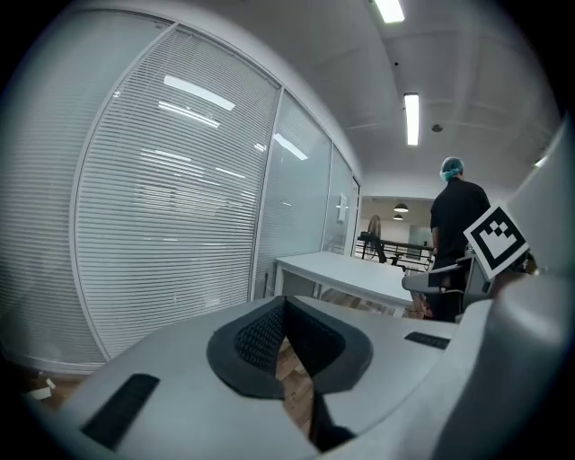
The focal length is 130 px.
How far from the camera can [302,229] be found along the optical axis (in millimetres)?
1394

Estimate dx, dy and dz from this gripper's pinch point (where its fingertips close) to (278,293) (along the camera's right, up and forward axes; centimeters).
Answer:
(-8.4, -49.6, 100.4)

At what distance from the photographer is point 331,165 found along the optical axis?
1.756 meters

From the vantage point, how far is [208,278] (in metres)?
0.739

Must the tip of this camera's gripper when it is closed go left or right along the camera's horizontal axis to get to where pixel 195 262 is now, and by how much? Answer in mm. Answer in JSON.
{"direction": "left", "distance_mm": 532}

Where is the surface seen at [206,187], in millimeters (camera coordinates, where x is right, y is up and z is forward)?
(-461, 244, 682)

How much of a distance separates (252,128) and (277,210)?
2.156 feet

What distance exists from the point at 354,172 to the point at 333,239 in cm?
166.0

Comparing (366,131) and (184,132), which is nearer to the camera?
(184,132)

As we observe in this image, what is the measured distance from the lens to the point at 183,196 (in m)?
0.597

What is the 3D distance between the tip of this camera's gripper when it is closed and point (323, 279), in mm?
795

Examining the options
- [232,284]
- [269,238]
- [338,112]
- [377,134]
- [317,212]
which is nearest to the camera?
[232,284]

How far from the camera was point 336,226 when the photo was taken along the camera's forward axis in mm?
2089

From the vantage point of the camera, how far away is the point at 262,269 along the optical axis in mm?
1054

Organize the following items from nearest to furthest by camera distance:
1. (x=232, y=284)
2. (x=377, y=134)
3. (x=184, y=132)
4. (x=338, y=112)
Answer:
1. (x=184, y=132)
2. (x=232, y=284)
3. (x=338, y=112)
4. (x=377, y=134)

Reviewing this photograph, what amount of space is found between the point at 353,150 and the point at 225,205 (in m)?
2.955

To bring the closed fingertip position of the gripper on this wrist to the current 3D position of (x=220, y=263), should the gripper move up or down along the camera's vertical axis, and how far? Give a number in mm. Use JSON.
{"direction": "down", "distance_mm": 158}

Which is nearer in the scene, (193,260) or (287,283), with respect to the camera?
(193,260)

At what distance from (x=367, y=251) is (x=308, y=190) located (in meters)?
1.616

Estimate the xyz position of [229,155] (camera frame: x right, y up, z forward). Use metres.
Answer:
(-0.364, 0.467, 0.750)

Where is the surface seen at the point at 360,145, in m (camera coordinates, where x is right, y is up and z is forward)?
(1.892, 2.191, 2.940)

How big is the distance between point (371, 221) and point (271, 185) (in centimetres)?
187.6

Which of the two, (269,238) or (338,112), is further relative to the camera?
(338,112)

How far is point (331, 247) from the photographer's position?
201.6 cm

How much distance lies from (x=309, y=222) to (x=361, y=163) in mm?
2840

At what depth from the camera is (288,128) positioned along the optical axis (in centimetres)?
109.1

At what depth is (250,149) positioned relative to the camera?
850 millimetres
